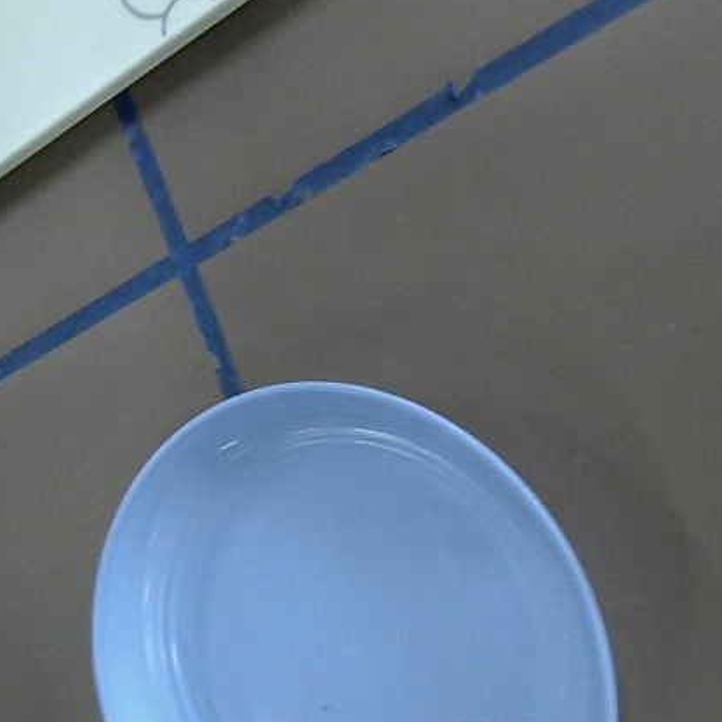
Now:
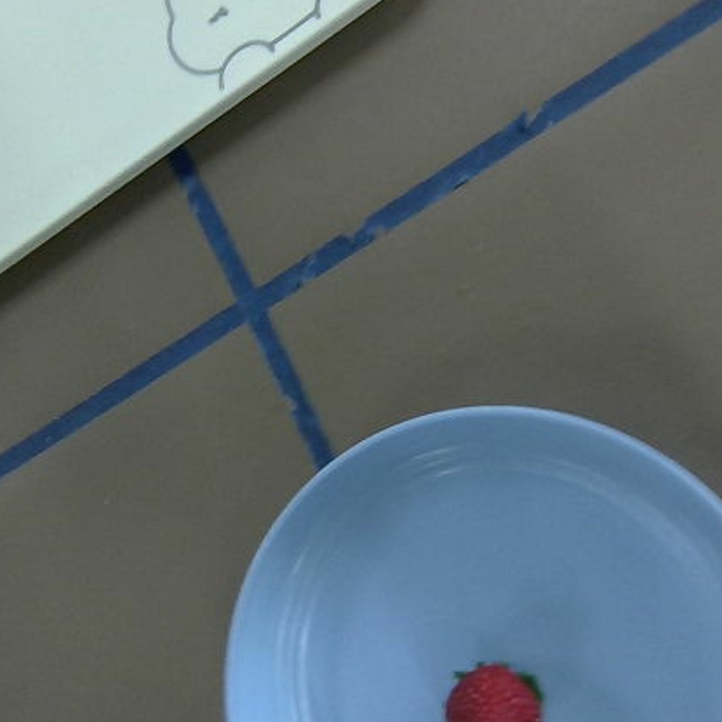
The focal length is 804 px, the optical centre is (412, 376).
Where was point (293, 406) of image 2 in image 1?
[217, 364]
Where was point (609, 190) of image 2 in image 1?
[531, 171]
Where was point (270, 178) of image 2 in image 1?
[207, 131]
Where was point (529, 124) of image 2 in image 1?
[459, 93]
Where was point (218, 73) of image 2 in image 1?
[161, 18]
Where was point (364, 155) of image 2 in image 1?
[296, 114]
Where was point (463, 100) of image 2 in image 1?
[396, 62]
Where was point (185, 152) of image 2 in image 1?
[129, 97]
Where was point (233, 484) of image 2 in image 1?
[159, 433]
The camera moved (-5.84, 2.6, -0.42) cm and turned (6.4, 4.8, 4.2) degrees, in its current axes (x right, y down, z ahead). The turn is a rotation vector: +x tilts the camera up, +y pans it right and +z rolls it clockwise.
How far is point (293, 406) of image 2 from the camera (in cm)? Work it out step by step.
Same point in image 1: (217, 364)
Lens distortion: small
With the camera's turn undone = (217, 364) rotated by (-6.4, -4.8, -4.2) degrees = (146, 472)
Parallax in x = 146 - 293 = -147 px
Pixels from centre = 146 - 412 = -266 px
Depth = (focal length · move right - pixels from centre · move ahead) / parallax = (804 · (-5.84) - (-266) · (-0.42)) / (-147) = (-4695.36 - 111.72) / (-147) = -4807.08 / (-147) = 32.7 cm
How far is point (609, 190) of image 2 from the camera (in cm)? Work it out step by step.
Same point in image 1: (531, 171)
Lens distortion: small
With the camera's turn undone = (531, 171) rotated by (-6.4, -4.8, -4.2) degrees = (449, 260)
Parallax in x = 449 - 609 = -160 px
Pixels from centre = 449 - 412 = 37 px
Depth = (focal length · move right - pixels from centre · move ahead) / parallax = (804 · (-5.84) - 37 · (-0.42)) / (-160) = (-4695.36 - (-15.54)) / (-160) = -4679.82 / (-160) = 29.2 cm
